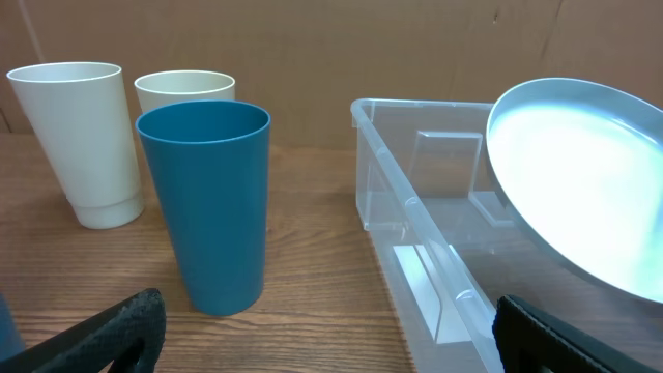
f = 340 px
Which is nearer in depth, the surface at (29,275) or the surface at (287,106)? The surface at (29,275).
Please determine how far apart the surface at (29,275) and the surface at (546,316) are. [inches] About 16.4 inches.
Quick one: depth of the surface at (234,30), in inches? About 20.5 inches.
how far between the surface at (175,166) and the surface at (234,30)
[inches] About 15.5 inches.
